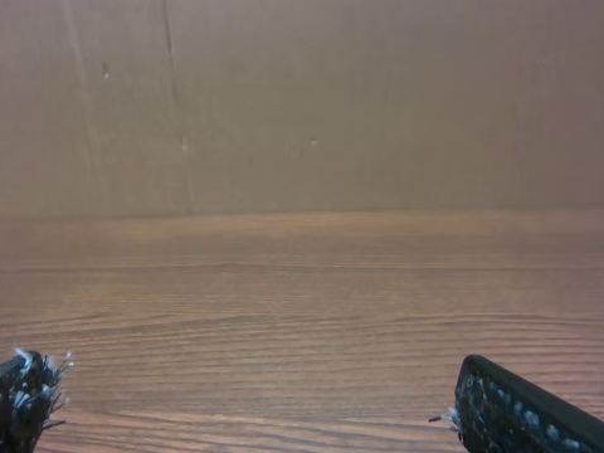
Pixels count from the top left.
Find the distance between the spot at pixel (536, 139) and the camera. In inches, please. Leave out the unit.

23.4

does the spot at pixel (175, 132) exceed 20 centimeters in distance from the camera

yes

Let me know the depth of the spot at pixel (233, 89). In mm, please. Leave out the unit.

563

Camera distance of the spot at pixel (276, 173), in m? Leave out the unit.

0.612

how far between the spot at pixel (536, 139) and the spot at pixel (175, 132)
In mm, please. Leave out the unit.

508

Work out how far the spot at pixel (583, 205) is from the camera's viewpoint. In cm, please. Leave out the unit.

63.0

